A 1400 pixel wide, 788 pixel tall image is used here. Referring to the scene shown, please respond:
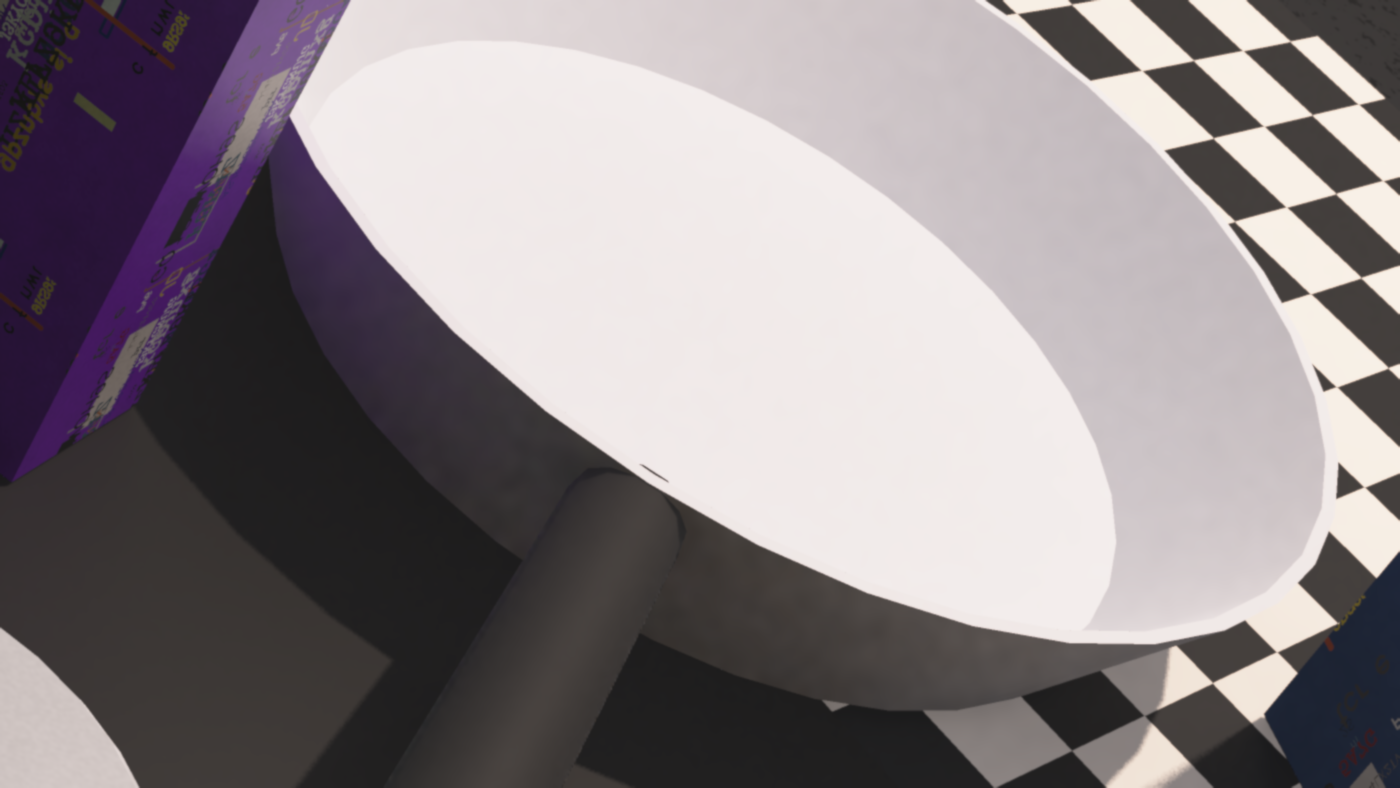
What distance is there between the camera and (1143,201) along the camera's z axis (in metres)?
0.76

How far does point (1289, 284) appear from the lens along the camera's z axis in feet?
2.79

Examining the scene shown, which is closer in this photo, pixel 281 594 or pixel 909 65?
pixel 281 594

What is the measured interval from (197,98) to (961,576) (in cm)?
21.4

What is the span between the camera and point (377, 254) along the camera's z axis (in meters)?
0.58

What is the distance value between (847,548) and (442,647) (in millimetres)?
104

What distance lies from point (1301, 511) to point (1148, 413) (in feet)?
0.20

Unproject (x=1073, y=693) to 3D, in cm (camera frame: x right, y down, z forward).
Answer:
(7.3, 5.9, 67.2)

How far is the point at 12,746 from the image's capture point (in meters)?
0.36

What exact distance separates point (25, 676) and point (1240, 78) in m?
0.61

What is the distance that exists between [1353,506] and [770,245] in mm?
155

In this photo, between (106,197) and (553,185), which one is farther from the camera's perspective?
(553,185)

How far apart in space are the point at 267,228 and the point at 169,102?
0.431 ft

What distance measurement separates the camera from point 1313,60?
37.96 inches

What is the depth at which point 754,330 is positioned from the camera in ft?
2.31

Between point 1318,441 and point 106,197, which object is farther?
point 1318,441

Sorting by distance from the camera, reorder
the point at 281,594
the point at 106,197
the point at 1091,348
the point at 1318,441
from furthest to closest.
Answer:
the point at 1091,348 > the point at 1318,441 > the point at 281,594 > the point at 106,197

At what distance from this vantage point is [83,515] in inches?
22.32

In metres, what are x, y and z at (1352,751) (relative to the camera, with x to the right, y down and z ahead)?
(0.128, 0.070, 0.675)

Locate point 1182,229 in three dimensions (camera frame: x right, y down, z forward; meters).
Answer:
(0.105, -0.036, 0.751)

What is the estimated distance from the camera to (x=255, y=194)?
660 mm

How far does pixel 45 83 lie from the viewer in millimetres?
531

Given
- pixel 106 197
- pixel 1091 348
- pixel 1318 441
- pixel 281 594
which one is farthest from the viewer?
pixel 1091 348
